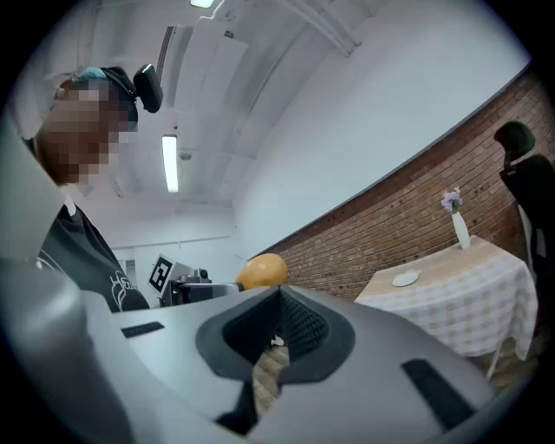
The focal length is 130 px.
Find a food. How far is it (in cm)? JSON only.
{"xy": [261, 270], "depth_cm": 16.6}
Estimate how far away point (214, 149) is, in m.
2.070
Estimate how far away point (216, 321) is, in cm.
4.8
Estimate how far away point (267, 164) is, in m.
2.106
